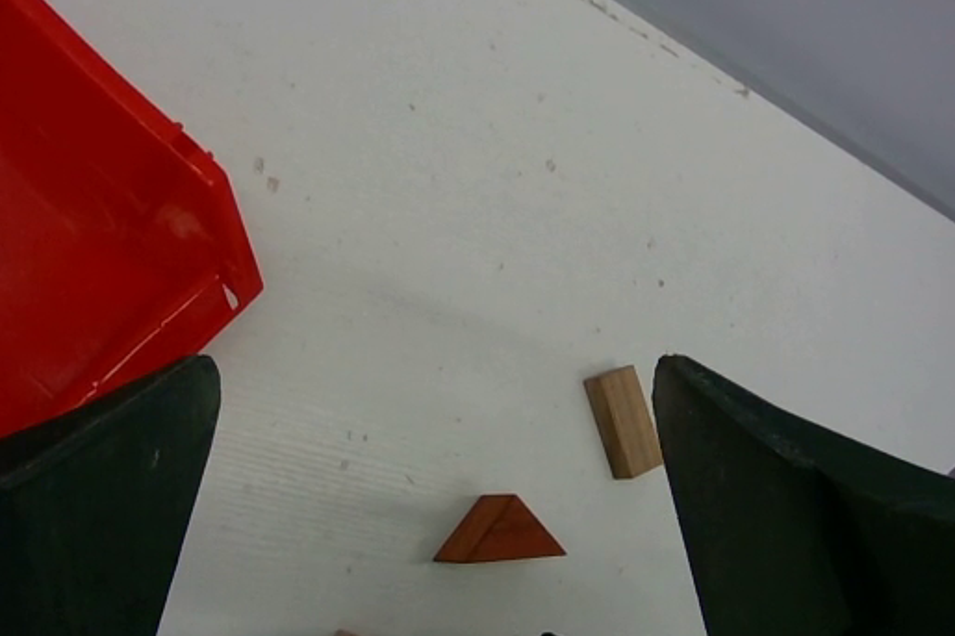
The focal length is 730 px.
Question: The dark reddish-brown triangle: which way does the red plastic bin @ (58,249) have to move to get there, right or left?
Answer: right

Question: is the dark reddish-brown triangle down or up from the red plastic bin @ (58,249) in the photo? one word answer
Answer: down

